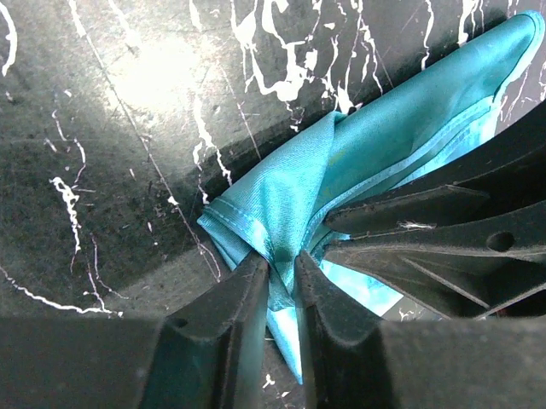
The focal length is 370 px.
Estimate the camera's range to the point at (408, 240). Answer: 0.160 m.
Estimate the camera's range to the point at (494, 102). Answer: 0.255 m.
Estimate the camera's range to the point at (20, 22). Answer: 0.090 m.
